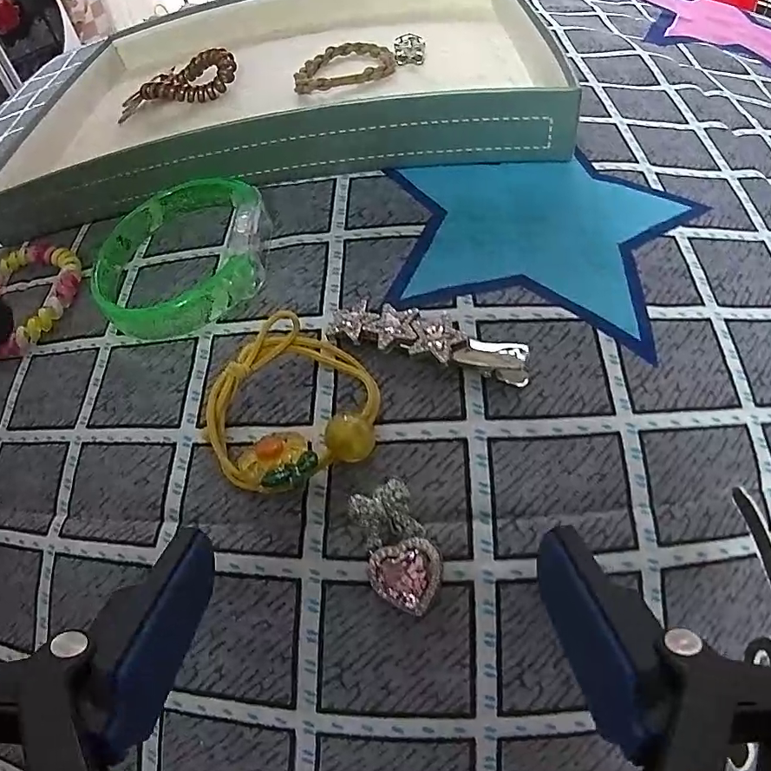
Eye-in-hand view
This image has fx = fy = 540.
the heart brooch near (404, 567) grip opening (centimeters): 1.5
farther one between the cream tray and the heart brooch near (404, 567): cream tray
